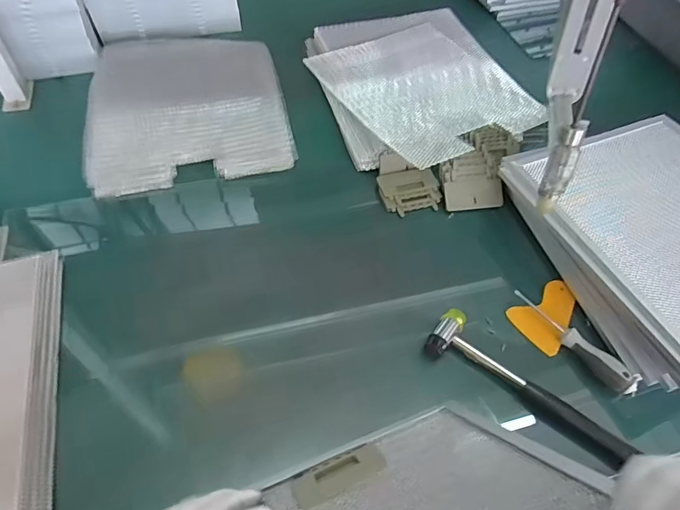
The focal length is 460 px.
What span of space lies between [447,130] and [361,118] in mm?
131

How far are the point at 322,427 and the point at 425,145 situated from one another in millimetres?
454

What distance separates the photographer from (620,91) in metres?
0.973

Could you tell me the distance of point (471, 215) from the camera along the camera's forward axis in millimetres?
663

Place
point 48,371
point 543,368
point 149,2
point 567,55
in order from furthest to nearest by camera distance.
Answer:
point 149,2 → point 543,368 → point 48,371 → point 567,55

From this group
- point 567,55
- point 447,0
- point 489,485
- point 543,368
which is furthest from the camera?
point 447,0

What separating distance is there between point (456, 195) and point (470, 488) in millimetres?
410

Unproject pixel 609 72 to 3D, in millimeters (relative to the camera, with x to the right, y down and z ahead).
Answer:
(577, -390, 977)

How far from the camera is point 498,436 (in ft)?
1.285

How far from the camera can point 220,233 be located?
3.254ft

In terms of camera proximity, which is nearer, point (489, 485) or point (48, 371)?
point (489, 485)

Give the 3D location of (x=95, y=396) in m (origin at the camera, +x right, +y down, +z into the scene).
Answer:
(-0.471, 0.272, 0.896)

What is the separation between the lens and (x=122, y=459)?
0.914 metres

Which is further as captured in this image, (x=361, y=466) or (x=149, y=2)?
(x=149, y=2)

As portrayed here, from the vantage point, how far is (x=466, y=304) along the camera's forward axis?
0.647 metres

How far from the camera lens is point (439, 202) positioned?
658 millimetres

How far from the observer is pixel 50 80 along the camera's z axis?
2.587 ft

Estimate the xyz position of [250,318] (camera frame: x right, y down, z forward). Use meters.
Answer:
(-0.198, 0.140, 1.019)

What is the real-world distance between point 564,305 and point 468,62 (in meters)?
0.458

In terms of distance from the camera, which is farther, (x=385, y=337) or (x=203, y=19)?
(x=203, y=19)

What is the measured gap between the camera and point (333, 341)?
0.744 meters

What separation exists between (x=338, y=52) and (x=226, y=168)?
30.8 centimetres

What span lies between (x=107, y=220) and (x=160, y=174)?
0.348 m
